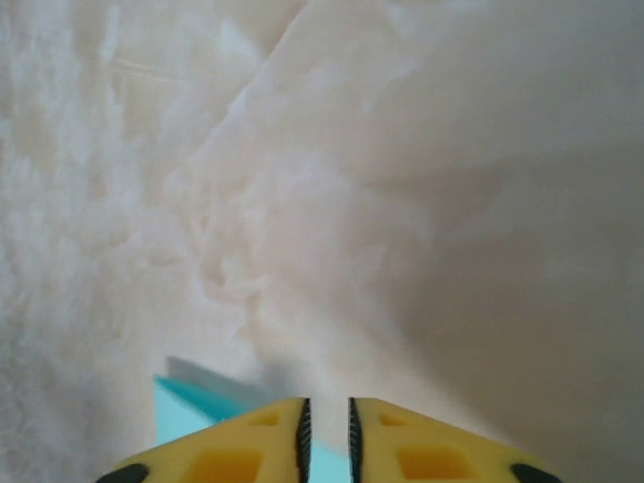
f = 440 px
Camera-to-surface at (x=351, y=175) range?
roughly 4.5 inches
what is distance of the surface at (x=20, y=154) to the camera
roughly 11.1 inches
What distance separates the surface at (x=372, y=356) from the camera?
roughly 4.4 inches
How far from the camera would you say the surface at (x=307, y=290) is?
roughly 5.0 inches
camera to the surface at (x=500, y=147) longer than camera to the surface at (x=163, y=120)?
no
